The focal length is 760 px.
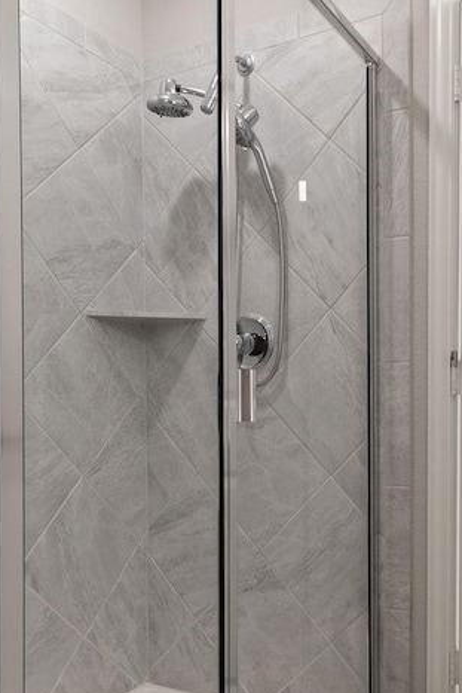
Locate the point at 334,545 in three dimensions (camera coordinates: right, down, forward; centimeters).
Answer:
(26, 49, 183)

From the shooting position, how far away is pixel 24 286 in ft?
3.41

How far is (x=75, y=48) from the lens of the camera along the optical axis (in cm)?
129

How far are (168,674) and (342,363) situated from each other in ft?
2.75

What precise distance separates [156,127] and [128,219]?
0.17 m

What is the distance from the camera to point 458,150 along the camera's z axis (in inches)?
75.3

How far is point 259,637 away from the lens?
1497 millimetres

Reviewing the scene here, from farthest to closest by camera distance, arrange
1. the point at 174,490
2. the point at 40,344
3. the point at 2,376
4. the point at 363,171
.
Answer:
the point at 363,171 > the point at 174,490 > the point at 40,344 > the point at 2,376

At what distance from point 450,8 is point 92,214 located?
121 centimetres

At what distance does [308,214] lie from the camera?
5.75ft

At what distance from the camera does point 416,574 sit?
1.93 meters

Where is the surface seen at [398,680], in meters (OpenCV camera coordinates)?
(0.45, 0.89, 1.92)

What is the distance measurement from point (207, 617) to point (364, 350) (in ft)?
2.87

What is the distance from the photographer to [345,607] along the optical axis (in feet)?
6.06

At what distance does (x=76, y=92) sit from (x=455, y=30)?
112 centimetres

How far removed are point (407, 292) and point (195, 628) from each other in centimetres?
105

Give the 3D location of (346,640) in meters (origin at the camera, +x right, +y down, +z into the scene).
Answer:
(0.29, 0.74, 1.84)

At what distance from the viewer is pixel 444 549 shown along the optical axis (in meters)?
1.87

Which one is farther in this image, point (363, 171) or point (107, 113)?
point (363, 171)

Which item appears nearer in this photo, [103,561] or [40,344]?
[40,344]

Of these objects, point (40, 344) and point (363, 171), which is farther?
point (363, 171)

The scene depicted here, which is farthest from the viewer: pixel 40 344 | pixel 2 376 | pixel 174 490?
pixel 174 490

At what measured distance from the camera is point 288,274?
1.68 meters
